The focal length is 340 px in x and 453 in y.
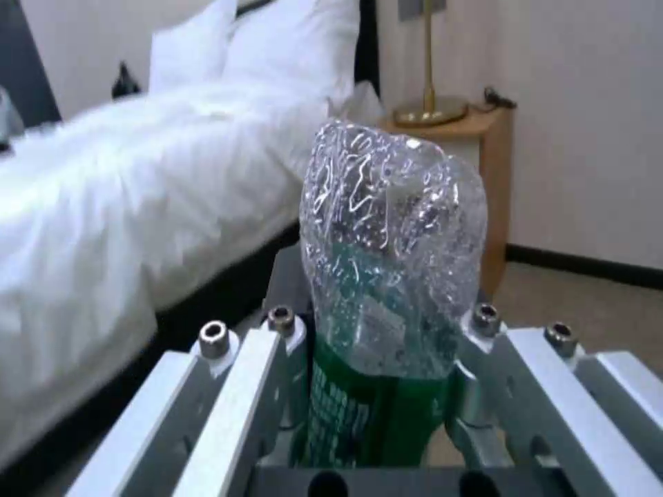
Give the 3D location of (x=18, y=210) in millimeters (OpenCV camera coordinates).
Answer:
(-500, -49, 531)

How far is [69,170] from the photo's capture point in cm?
63.6

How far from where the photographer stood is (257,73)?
129.0cm

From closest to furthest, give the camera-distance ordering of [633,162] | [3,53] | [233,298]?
[233,298], [633,162], [3,53]

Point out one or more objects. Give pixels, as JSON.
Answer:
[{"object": "bottle", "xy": [390, 241]}]

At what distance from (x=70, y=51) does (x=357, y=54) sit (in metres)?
2.832

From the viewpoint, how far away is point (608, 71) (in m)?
0.945

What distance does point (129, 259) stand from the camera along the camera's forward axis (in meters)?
0.598

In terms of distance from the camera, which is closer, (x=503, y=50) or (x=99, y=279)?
(x=99, y=279)

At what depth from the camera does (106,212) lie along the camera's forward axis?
58.8 centimetres

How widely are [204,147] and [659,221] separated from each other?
4.107 ft

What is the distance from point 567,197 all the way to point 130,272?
1237mm

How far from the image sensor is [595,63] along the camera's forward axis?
0.957 m

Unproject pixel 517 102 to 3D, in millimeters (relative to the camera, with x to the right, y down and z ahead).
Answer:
(612, -369, 1103)

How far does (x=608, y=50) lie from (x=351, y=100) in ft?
2.451

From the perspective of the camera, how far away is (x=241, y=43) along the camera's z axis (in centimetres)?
140.4

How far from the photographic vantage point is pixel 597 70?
0.958 meters

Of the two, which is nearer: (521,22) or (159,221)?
(159,221)
